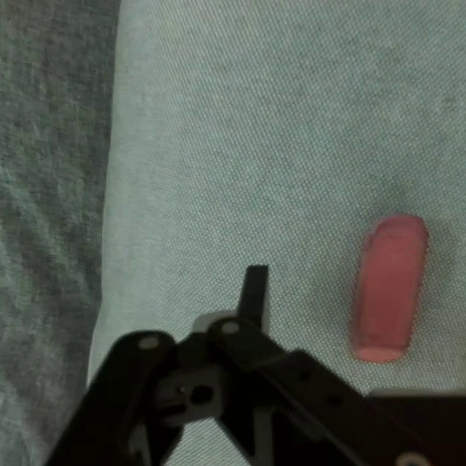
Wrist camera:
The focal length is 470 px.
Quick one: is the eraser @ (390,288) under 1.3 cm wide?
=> nope
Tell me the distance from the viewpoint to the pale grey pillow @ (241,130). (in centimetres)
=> 18 cm
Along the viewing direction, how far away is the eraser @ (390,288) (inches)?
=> 7 in
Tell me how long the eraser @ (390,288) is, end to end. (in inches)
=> 2 in
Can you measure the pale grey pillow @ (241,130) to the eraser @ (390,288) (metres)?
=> 0.08 m
